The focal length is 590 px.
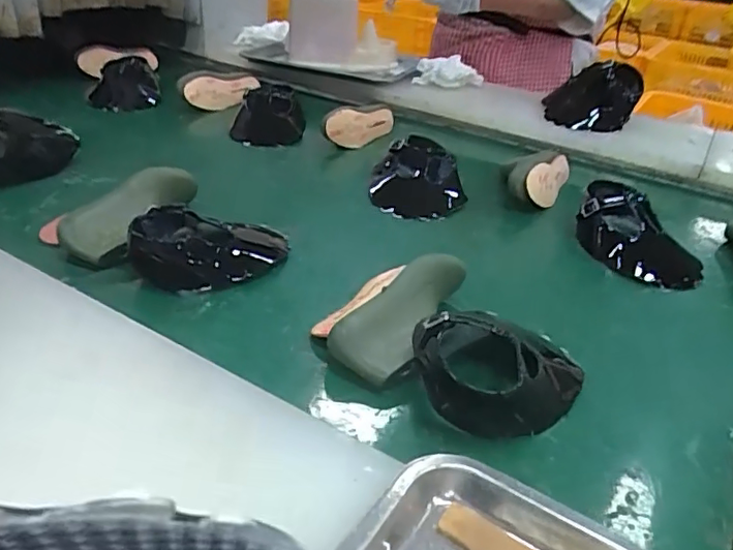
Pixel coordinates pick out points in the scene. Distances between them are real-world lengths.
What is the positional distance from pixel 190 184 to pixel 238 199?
35.4 centimetres

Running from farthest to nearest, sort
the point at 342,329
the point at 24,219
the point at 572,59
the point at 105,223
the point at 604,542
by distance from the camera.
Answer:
the point at 572,59, the point at 24,219, the point at 105,223, the point at 342,329, the point at 604,542

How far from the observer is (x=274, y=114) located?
44.05 inches

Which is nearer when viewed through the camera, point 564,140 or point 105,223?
point 105,223

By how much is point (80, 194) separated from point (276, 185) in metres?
0.306

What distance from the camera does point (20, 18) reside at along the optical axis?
1139 millimetres

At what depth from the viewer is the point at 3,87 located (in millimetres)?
1183

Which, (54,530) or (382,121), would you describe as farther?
(382,121)

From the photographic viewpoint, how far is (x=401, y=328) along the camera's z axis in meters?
0.539

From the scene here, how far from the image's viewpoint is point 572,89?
1106 millimetres

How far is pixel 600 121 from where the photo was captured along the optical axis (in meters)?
1.043

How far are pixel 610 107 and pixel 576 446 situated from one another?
73.3cm

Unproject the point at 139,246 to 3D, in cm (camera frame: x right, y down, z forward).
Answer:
(-24.2, -3.0, 63.0)

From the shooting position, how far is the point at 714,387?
554 millimetres

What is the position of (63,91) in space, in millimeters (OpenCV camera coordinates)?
(-647, -392, 1264)

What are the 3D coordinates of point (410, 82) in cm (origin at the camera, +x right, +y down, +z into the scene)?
(9.1, -39.6, 121.5)

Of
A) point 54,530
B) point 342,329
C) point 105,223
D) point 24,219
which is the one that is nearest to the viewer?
point 54,530

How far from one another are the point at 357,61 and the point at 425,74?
168 mm

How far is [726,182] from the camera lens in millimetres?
915

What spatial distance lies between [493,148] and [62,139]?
72.4 centimetres

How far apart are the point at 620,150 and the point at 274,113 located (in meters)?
0.621

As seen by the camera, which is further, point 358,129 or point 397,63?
point 397,63

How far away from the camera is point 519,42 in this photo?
47.64 inches
